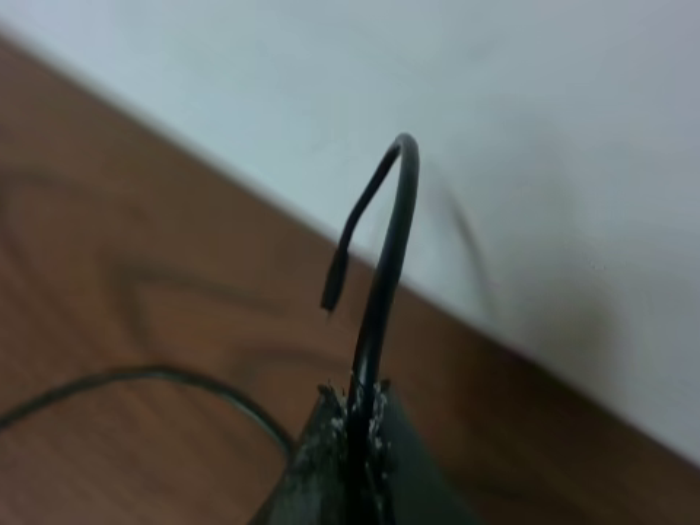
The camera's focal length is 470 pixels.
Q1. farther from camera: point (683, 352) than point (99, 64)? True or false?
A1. false

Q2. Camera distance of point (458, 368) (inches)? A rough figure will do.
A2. 11

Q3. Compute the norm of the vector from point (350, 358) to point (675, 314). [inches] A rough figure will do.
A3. 6

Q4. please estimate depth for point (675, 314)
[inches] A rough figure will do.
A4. 8

